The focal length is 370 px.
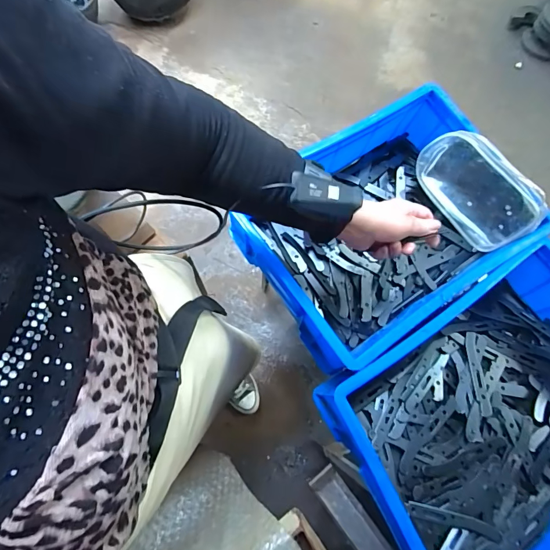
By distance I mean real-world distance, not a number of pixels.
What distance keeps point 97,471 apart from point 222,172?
0.23 m

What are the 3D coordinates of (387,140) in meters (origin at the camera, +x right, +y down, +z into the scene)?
(0.209, -0.252, 0.674)

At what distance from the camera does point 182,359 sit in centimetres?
33.2

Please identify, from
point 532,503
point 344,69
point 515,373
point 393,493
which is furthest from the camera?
point 344,69

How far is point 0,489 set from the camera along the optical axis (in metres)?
0.15

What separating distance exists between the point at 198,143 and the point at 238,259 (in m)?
1.02

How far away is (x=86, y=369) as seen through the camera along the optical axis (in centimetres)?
17.8

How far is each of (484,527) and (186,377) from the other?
1.353ft

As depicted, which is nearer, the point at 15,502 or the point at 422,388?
the point at 15,502

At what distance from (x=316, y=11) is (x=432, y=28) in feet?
1.91

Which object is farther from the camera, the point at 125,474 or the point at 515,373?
the point at 515,373

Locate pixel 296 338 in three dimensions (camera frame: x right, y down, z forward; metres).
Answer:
(0.071, 0.201, 1.223)

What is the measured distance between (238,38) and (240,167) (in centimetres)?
160.2

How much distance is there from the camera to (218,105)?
307 millimetres

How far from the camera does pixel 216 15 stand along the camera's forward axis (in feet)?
5.30

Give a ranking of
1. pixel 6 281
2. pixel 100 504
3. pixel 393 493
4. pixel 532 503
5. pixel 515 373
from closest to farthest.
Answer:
pixel 6 281
pixel 100 504
pixel 393 493
pixel 532 503
pixel 515 373

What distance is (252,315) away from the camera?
1.25m

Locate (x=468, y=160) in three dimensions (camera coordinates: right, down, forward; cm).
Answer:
(29.8, -17.8, 56.1)

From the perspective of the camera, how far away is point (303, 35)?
1609 mm

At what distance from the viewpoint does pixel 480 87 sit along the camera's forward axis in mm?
1718

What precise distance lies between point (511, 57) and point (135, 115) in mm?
2114

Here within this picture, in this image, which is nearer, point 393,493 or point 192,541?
point 393,493

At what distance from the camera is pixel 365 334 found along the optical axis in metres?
0.58
